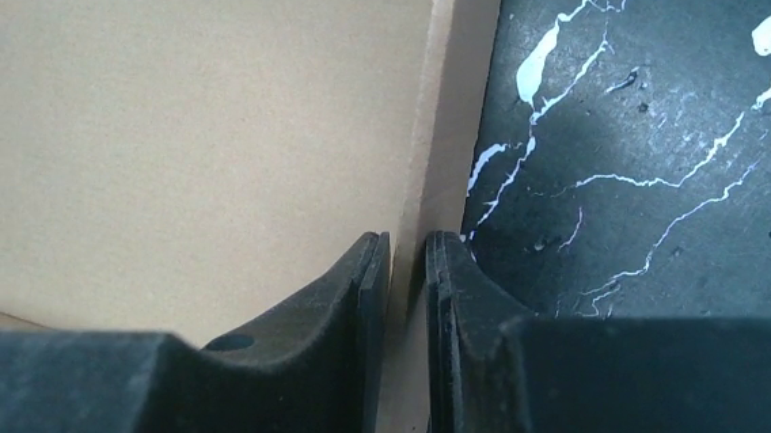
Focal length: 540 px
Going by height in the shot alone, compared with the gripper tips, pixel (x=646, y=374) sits lower.
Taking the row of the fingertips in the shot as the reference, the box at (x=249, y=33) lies above it.
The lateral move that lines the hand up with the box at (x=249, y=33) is 61 millimetres left.
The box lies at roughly 201 millimetres from the camera.
